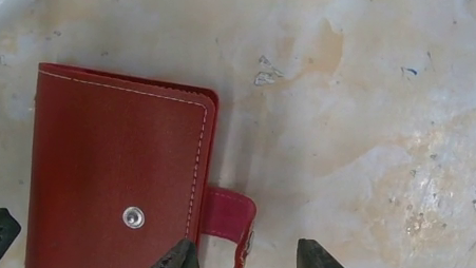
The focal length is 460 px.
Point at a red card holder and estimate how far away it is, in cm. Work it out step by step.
Position in the image: (125, 198)
Opposite edges: (31, 188), (253, 202)
Size in the image = √((253 − 31)² + (202 − 188)²) = 222 px
Physical size ≈ 9.2 cm
Depth = focal length × physical size ÷ size in the image = 460 × 9.2 ÷ 222 = 19.1 cm
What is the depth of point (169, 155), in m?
0.17
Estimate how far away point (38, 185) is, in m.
0.19
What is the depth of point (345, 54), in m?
0.18
